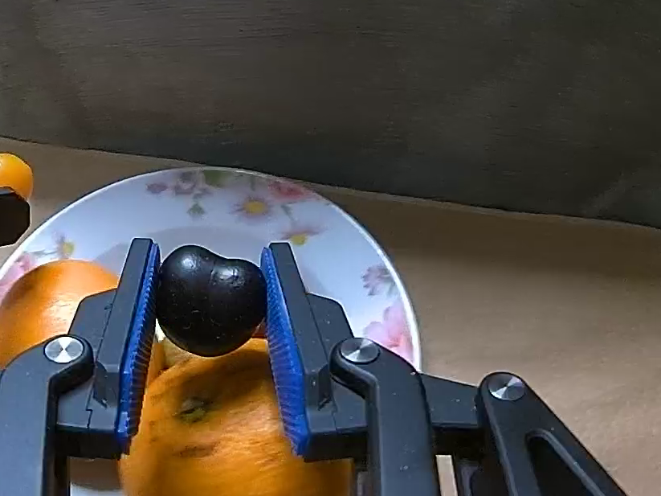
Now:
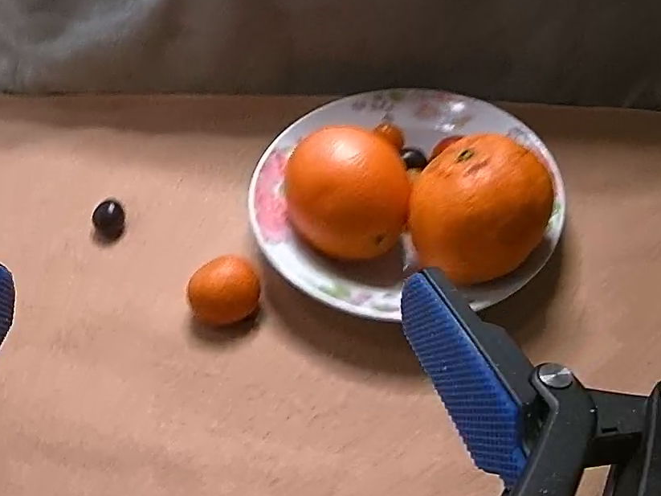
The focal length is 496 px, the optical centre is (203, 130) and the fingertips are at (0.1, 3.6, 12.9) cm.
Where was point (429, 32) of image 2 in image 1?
[270, 88]
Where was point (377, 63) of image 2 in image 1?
[203, 125]
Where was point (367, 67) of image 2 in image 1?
[189, 128]
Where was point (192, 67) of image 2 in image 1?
out of view
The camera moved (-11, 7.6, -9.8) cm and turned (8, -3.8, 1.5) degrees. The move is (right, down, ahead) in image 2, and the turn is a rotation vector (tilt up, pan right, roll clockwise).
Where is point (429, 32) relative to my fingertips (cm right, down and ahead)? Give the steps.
Match in image 1: (270, 88)
Lens distortion: too large to triangulate
Estimated depth ≈ 30.3 cm
Right of the camera ≈ 15.1 cm
Down from the camera ≈ -6.6 cm
From the fingertips = (right, down, depth) - fingertips = (15.1, -6.6, 30.3) - (0.1, 3.6, 12.9) = (15.0, -10.2, 17.4) cm
Would the fingertips close on that exact spot? no
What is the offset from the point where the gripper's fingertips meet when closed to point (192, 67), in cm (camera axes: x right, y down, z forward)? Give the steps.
Match in image 1: out of view, so can't triangulate
Estimated depth ≈ 37.7 cm
Right of the camera = (x - centre x) · depth / focal length = (192 - 203) · 37.7 / 496 = -0.8 cm
Down from the camera = (y - centre y) · depth / focal length = (67 - 130) · 37.7 / 496 = -4.8 cm
From the fingertips = (right, down, depth) - fingertips = (-0.8, -4.8, 37.7) - (0.1, 3.6, 12.9) = (-0.9, -8.4, 24.8) cm
Would the fingertips close on that exact spot? no
